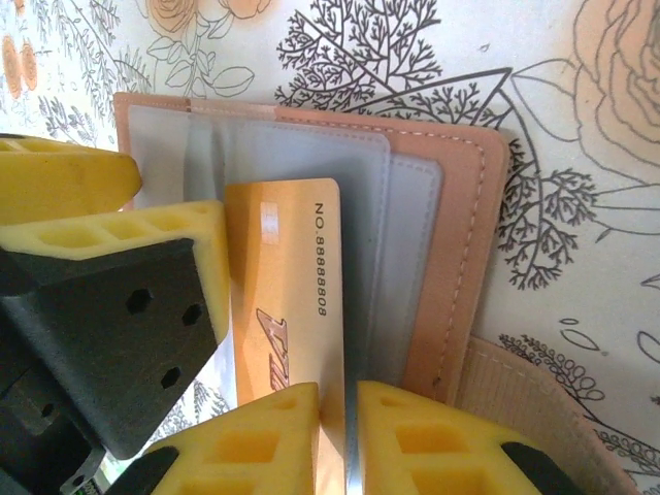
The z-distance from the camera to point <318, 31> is 97 millimetres.
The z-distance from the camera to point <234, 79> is 120 millimetres.
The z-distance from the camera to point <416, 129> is 83 millimetres.
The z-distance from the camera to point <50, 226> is 85 millimetres.
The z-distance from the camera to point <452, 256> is 82 millimetres.
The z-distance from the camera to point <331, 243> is 91 millimetres.
